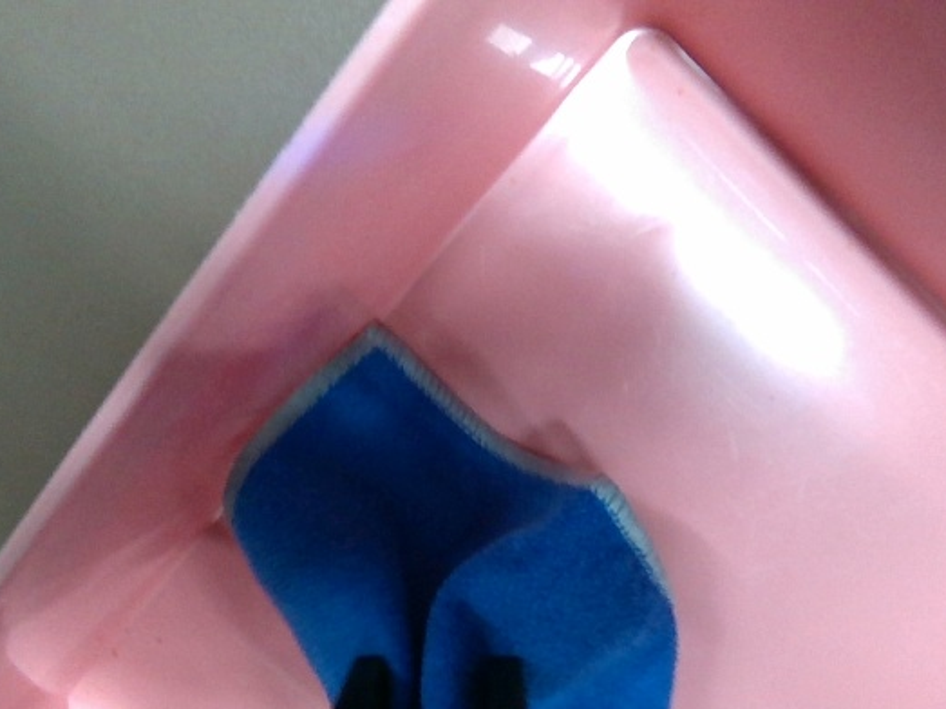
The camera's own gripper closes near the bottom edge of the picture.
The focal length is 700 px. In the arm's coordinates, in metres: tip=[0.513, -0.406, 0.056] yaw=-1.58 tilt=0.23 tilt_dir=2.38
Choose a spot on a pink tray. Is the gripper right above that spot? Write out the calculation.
Pink tray: pixel (521, 185)
Where the gripper would land: (437, 691)
Offset right in the picture ~ 0.013 m
Offset up in the picture ~ 0.115 m
Picture right, in the arm's axes = (cos(yaw), sin(yaw)) = (cos(-1.58), sin(-1.58)) = (-0.009, -1.000)
Picture up, in the arm's axes = (-sin(yaw), cos(yaw)) = (1.000, -0.009)
Move = offset right * picture right + offset up * picture up = 0.013 * (-0.009, -1.000) + 0.115 * (1.000, -0.009) = (0.115, -0.014) m
New position = tip + move = (0.513, -0.406) + (0.115, -0.014) = (0.628, -0.420) m
Length of the move = sqrt(0.115**2 + (-0.014)**2) = 0.116 m
Lined up (within 0.02 m)? 0.116 >= 0.02, so no
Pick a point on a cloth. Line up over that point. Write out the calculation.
Cloth: pixel (409, 538)
Where the gripper would land: (437, 691)
Offset right in the picture ~ -0.013 m
Offset up in the picture ~ 0.026 m
Picture right, in the arm's axes = (cos(yaw), sin(yaw)) = (cos(-1.58), sin(-1.58)) = (-0.009, -1.000)
Picture up, in the arm's axes = (-sin(yaw), cos(yaw)) = (1.000, -0.009)
Move = offset right * picture right + offset up * picture up = -0.013 * (-0.009, -1.000) + 0.026 * (1.000, -0.009) = (0.026, 0.013) m
New position = tip + move = (0.513, -0.406) + (0.026, 0.013) = (0.539, -0.393) m
Length of the move = sqrt(0.026**2 + 0.013**2) = 0.029 m
Lined up already (within 0.02 m)? 0.029 >= 0.02, so no
